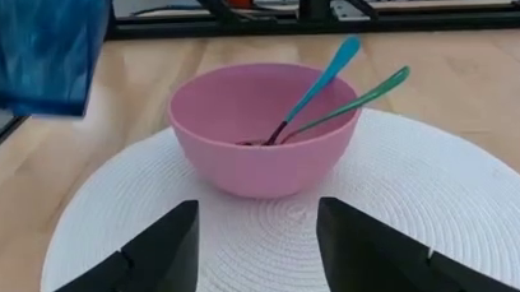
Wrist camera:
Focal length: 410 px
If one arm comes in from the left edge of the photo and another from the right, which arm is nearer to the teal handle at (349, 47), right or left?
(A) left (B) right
B
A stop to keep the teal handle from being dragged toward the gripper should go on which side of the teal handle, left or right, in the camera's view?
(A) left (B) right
A
